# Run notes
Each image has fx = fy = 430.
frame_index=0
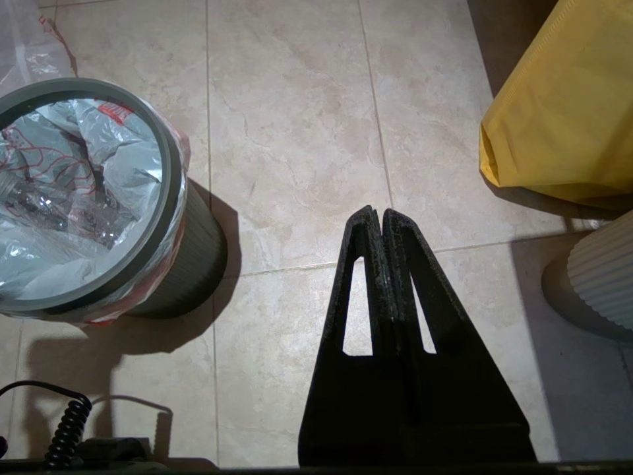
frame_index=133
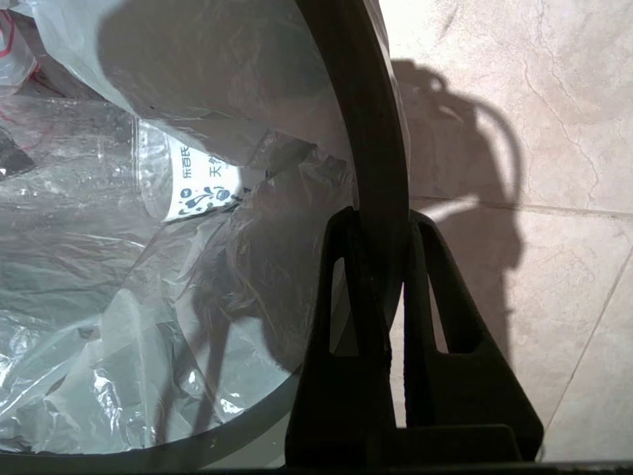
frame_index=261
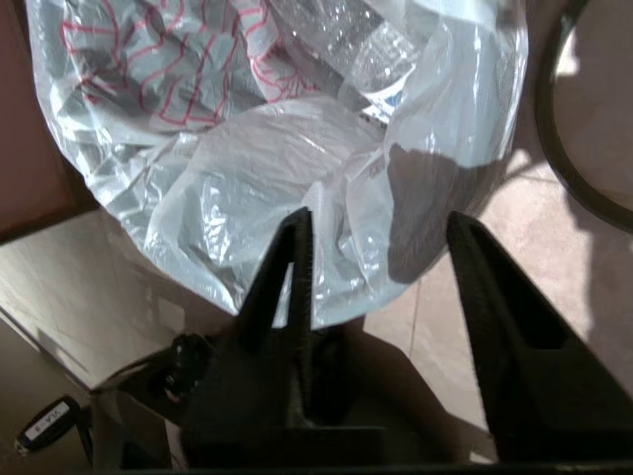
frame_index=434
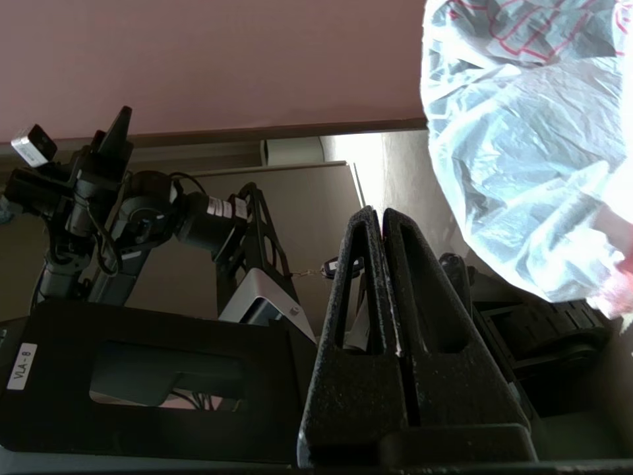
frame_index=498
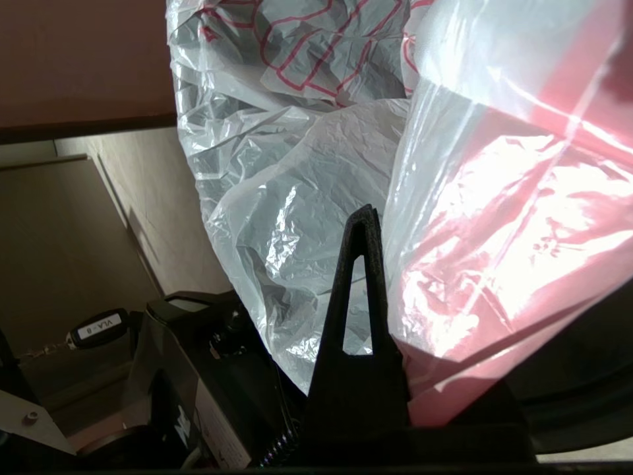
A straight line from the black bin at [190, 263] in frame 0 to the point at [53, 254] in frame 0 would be 15 cm long.
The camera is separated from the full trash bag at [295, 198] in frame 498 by 21 cm.
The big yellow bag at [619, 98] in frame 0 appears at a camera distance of 45 cm.
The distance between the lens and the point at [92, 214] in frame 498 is 122 cm.
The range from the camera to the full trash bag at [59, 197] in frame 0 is 53 cm.
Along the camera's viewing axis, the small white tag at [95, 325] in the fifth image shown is 46 cm out.
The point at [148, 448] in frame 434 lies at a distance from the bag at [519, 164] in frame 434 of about 33 cm.
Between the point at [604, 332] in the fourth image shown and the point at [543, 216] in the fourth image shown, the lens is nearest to the point at [543, 216] in the fourth image shown.
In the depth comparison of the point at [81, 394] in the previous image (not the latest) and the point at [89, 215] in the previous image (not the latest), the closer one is the point at [81, 394] in the previous image (not the latest).
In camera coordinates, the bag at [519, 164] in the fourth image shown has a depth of 26 cm.
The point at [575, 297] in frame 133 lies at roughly 45 cm from the camera.
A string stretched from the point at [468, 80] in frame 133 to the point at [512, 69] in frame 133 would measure 4 cm.
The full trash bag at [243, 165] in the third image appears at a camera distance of 28 cm.
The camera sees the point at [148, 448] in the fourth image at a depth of 33 cm.
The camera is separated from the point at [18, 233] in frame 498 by 110 cm.
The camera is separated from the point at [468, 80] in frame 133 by 35 cm.
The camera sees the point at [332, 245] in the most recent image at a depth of 21 cm.
